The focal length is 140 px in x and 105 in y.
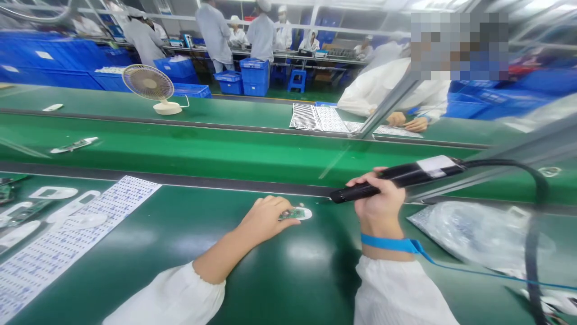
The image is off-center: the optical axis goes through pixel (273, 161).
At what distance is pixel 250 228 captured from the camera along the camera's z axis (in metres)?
0.253

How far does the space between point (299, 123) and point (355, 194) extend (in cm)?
48.5

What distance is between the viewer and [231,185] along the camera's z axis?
392mm

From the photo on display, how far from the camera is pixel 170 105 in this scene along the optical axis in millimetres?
678

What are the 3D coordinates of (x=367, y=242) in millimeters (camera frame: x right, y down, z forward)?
(160, 184, 237)

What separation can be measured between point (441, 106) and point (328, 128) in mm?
662

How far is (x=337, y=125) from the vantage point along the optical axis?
2.206ft

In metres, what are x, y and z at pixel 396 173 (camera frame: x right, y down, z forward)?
(0.204, 0.027, 0.232)

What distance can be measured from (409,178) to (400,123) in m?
0.647

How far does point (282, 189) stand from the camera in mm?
408

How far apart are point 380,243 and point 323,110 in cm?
80.1

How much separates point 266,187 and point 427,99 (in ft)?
3.621

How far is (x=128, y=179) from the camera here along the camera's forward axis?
15.25 inches

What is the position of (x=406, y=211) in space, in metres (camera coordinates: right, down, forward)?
(0.346, 0.176, 0.362)

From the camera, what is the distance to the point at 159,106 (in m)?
0.666

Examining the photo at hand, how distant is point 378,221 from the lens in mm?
225

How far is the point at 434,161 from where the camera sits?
19.8cm

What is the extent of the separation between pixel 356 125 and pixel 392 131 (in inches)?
6.97
